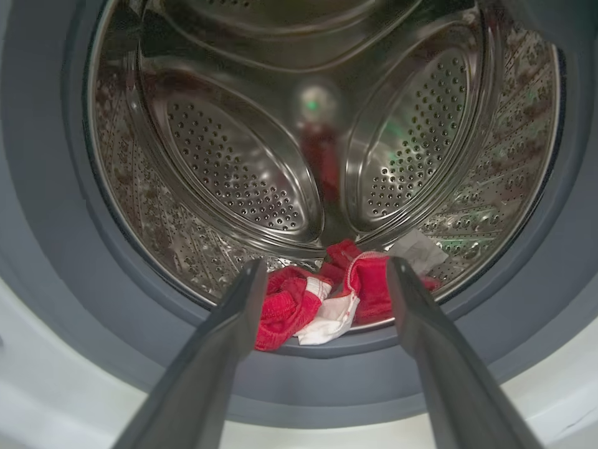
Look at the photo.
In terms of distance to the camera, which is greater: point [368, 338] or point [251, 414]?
Point [368, 338]

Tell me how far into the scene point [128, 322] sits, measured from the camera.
~201 mm

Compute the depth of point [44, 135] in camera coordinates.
~171 mm

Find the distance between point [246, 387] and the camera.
~216 mm

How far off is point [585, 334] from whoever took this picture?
~176 mm

